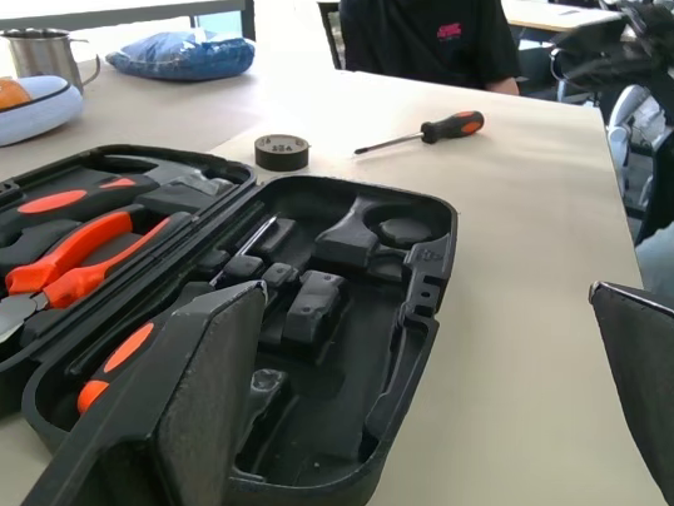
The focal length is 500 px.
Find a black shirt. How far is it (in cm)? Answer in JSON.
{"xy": [427, 28], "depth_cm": 101.8}
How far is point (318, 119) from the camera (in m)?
0.584
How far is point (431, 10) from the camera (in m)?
1.005
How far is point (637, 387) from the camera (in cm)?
8.6
